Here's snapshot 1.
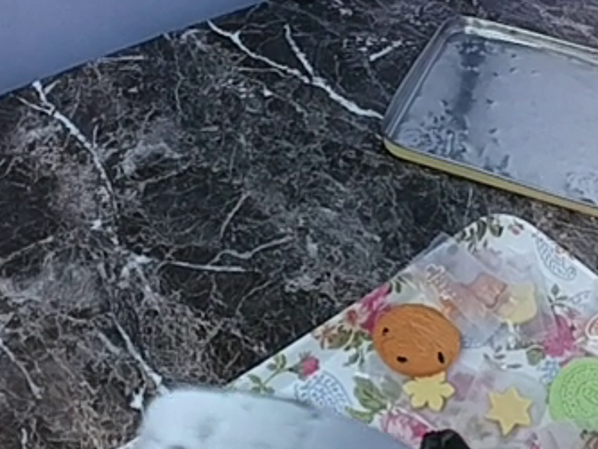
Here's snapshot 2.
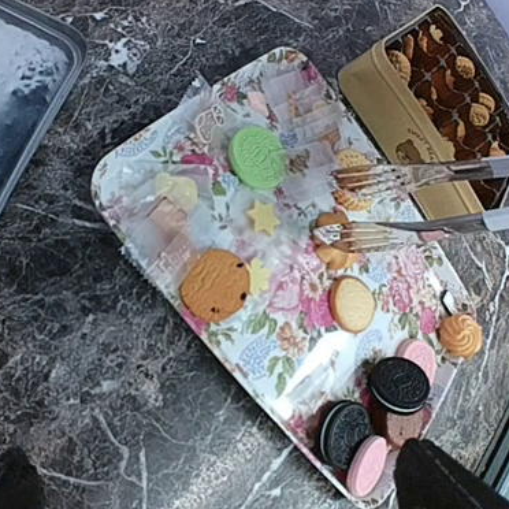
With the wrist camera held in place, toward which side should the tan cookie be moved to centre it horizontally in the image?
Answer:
Left
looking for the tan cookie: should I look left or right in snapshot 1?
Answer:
Right
